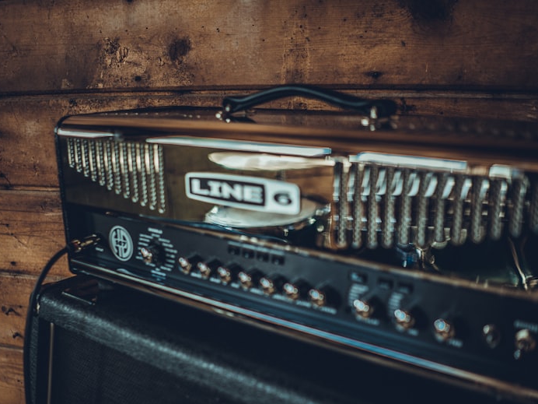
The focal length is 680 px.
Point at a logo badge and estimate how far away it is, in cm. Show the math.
Pixel: (244, 192)
Opposite edges: (186, 184), (301, 201)
Apparent size = sqrt((301 - 186)^2 + (201 - 184)^2) = 116 px
True size: about 12.8 cm
Depth = focal length * true size / apparent size = 680 * 12.8 / 116 = 75.0 cm
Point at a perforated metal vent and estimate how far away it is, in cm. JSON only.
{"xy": [438, 205], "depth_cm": 65.7}
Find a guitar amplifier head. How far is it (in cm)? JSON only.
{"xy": [364, 231], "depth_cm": 70.2}
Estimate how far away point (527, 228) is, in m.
0.63
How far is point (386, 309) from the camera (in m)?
0.70
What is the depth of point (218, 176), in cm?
76.3
